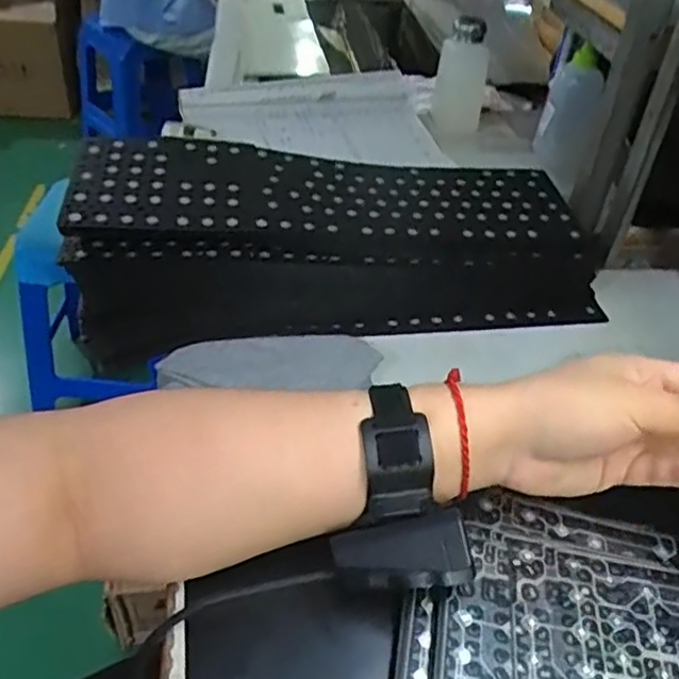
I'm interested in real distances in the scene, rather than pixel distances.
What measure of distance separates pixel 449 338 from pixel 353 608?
0.833ft

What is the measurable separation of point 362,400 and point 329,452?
0.04m

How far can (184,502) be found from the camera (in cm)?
34.0

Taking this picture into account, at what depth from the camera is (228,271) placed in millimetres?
546

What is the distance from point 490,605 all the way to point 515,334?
275 millimetres

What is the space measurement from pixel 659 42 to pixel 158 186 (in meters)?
0.44

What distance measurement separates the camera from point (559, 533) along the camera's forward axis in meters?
0.39

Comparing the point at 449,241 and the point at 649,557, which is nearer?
the point at 649,557

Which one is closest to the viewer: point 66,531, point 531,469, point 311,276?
point 66,531

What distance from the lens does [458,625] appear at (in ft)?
1.10

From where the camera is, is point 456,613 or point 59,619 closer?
point 456,613

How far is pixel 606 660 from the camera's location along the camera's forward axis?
0.33m

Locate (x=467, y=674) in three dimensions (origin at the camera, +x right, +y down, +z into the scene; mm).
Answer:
(62, 161, 317)

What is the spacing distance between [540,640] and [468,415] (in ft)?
0.38

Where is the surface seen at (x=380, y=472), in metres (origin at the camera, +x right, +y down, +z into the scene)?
(0.022, 0.070, 0.348)

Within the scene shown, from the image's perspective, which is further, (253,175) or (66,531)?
(253,175)

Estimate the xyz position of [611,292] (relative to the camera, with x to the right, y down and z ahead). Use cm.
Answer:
(25.6, -4.5, 62.3)

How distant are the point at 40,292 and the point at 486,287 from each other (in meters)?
1.03

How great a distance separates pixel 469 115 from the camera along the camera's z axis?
35.88 inches

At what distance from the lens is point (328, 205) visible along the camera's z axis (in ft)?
1.95

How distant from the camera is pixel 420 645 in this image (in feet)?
1.10

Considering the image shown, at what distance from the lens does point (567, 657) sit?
32.8 centimetres

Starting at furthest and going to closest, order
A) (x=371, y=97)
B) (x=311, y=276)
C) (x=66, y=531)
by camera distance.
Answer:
(x=371, y=97) → (x=311, y=276) → (x=66, y=531)
